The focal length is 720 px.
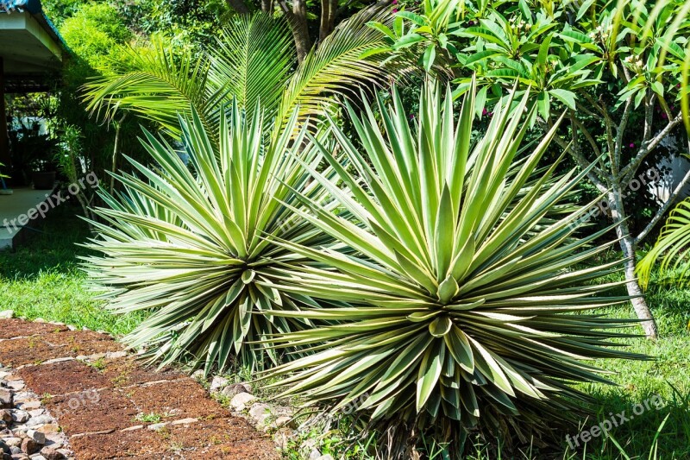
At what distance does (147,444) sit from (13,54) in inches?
428

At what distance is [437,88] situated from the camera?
368 cm

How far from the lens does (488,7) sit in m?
5.43

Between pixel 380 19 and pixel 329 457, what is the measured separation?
4.95 metres

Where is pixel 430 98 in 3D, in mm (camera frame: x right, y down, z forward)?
(447, -683, 3732)

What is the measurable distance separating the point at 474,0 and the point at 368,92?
13.4 feet

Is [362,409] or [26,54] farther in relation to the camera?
[26,54]

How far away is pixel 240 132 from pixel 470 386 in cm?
261

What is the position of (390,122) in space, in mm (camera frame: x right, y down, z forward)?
(218, -516, 3459)

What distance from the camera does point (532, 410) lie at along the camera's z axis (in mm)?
3301

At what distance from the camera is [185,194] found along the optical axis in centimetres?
455

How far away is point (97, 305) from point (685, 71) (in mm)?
6233

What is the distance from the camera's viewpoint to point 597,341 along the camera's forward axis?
3.38 meters

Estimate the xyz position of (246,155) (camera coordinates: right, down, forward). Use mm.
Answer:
(-642, -482, 4660)

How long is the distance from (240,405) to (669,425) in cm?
224

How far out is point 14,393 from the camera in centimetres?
423

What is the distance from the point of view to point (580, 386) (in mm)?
4285

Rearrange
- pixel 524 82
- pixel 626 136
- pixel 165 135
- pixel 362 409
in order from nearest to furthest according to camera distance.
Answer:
1. pixel 362 409
2. pixel 524 82
3. pixel 626 136
4. pixel 165 135

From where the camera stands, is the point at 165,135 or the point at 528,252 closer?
the point at 528,252

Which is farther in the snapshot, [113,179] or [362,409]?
[113,179]

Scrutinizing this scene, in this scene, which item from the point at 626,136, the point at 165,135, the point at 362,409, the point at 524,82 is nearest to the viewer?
the point at 362,409

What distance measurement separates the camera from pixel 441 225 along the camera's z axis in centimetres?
298

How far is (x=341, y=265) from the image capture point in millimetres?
3193
